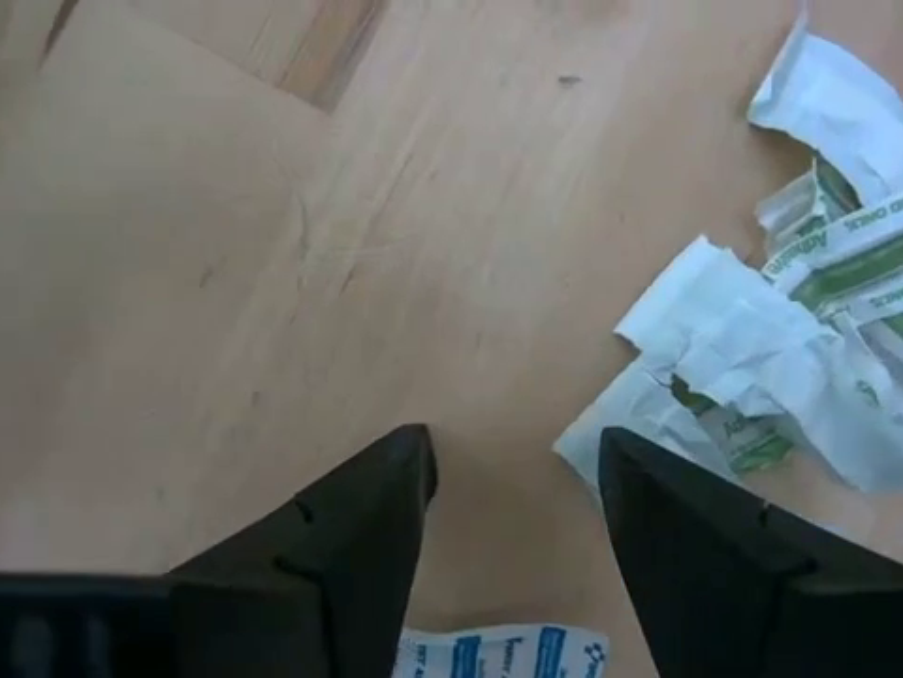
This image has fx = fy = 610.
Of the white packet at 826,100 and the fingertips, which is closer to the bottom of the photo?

the fingertips

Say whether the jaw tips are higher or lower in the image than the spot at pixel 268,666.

higher

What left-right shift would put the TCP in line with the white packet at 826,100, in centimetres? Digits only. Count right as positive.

+6.1

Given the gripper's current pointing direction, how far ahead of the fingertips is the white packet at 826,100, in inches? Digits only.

1.0

